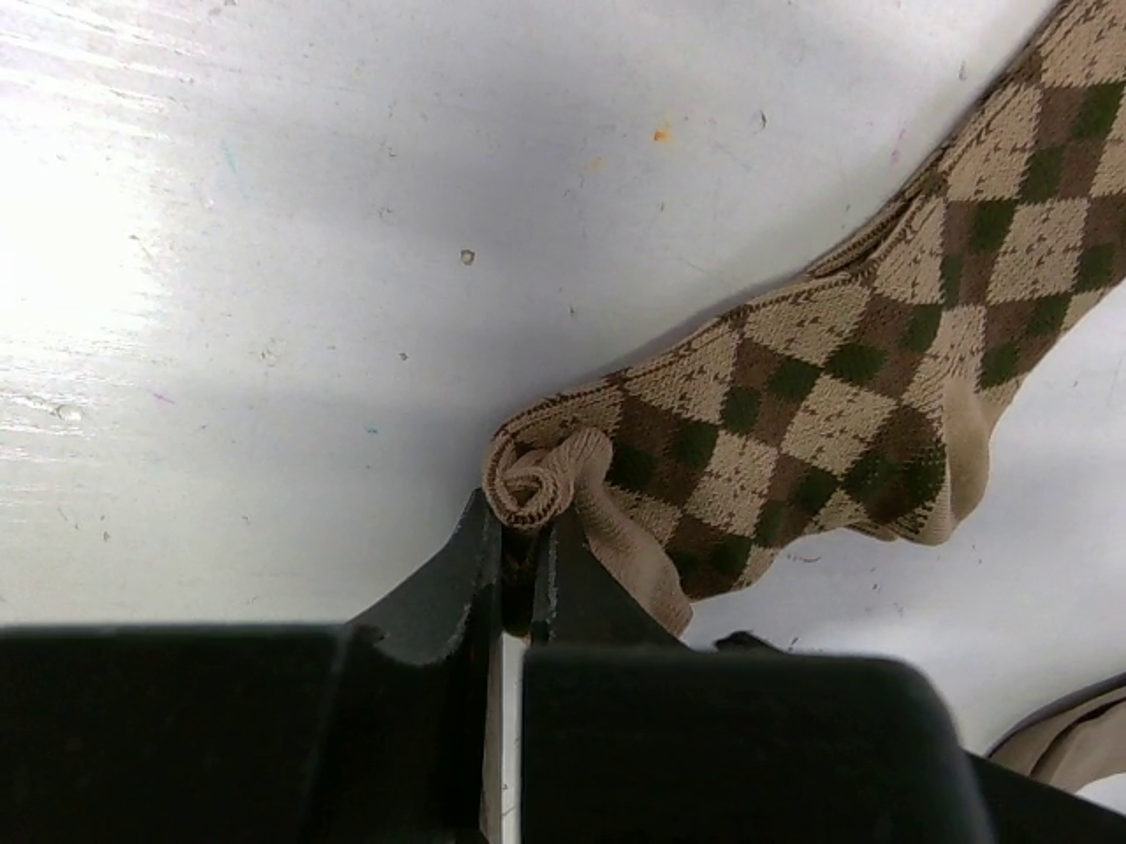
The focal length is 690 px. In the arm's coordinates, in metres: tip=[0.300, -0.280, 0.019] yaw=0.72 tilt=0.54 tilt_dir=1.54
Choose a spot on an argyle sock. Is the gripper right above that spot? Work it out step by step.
Argyle sock: pixel (838, 403)
Spot straight below the gripper: (517, 483)
Offset right in the picture ≈ 0.077 m
Offset up in the picture ≈ 0.014 m
Picture right, in the arm's axes = (cos(yaw), sin(yaw)) = (cos(0.72), sin(0.72)) = (0.752, 0.659)
Picture up, in the arm's axes = (-sin(yaw), cos(yaw)) = (-0.659, 0.752)
Move = offset right × picture right + offset up × picture up = 0.077 × (0.752, 0.659) + 0.014 × (-0.659, 0.752) = (0.049, 0.061) m
Goal = tip + move = (0.300, -0.280) + (0.049, 0.061) = (0.349, -0.219) m
Distance to move = √(0.049² + 0.061²) = 0.078 m
Lined up (within 0.02 m)? 0.078 ≥ 0.02, so no
